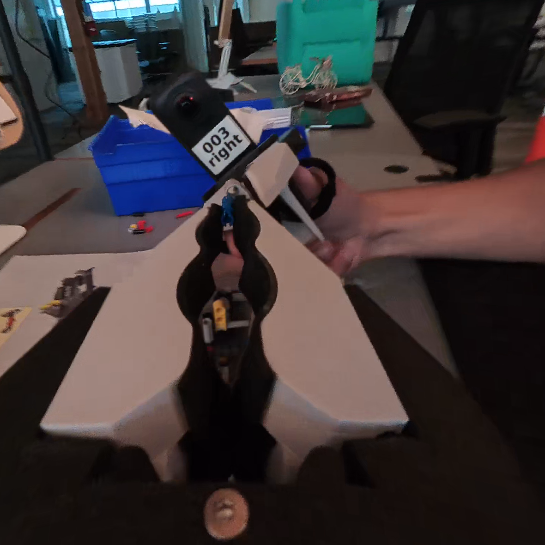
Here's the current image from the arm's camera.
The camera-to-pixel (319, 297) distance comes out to 0.096 meters.
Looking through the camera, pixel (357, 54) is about 1.247 meters away.
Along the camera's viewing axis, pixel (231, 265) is 0.313 meters out.
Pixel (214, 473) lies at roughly 0.216 meters from the camera.
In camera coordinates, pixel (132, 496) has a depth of 0.051 meters.
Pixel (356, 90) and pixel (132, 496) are 1.223 meters apart.
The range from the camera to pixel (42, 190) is 0.601 meters.
